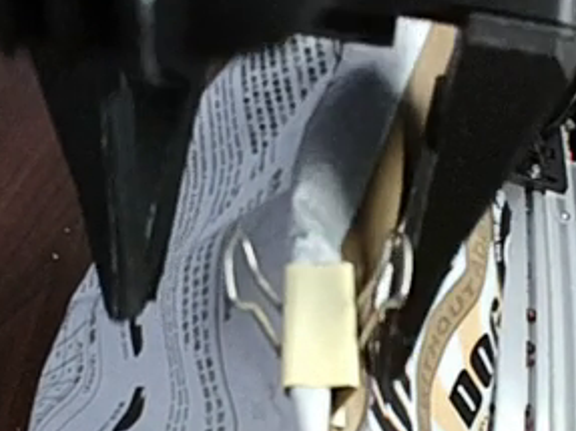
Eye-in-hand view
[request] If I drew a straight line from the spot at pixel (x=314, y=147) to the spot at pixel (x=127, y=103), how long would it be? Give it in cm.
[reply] 4.1 centimetres
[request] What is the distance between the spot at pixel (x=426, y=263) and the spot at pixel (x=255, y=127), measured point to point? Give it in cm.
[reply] 7.6 centimetres
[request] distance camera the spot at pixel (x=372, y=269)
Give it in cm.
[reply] 13.0 centimetres
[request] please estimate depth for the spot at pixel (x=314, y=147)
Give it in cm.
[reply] 14.4 centimetres
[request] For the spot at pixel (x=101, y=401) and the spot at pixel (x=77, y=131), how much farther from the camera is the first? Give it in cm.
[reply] 6.4 centimetres
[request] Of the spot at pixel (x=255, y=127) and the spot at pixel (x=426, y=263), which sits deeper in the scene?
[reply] The spot at pixel (x=255, y=127)
